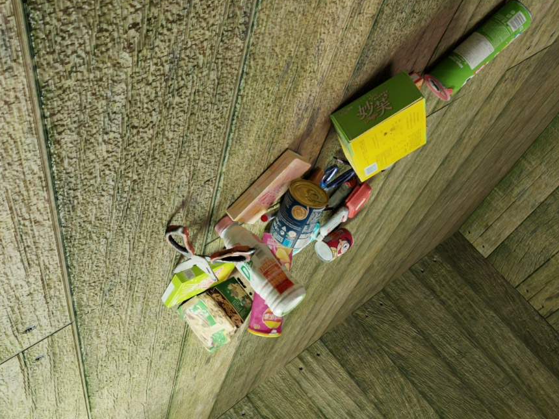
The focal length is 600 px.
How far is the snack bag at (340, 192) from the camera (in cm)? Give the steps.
Edges: (356, 176), (327, 208)
Actual size ~ 9.9 cm
Size in the image = sqrt((356 - 327)**2 + (208 - 176)**2) = 43 px
Distance = focal length * actual size / size in the image = 600 * 9.9 / 43 = 138.1 cm
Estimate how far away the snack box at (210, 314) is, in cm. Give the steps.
Edges: (192, 331), (246, 291)
Actual size ~ 14.3 cm
Size in the image = sqrt((246 - 192)**2 + (331 - 291)**2) = 67 px
Distance = focal length * actual size / size in the image = 600 * 14.3 / 67 = 128.1 cm
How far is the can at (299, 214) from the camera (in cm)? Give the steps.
Edges: (313, 182), (283, 245)
Actual size ~ 12.9 cm
Size in the image = sqrt((313 - 283)**2 + (245 - 182)**2) = 70 px
Distance = focal length * actual size / size in the image = 600 * 12.9 / 70 = 110.6 cm
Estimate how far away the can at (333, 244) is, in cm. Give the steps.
Edges: (317, 256), (351, 233)
Actual size ~ 11.1 cm
Size in the image = sqrt((351 - 317)**2 + (256 - 233)**2) = 41 px
Distance = focal length * actual size / size in the image = 600 * 11.1 / 41 = 162.4 cm
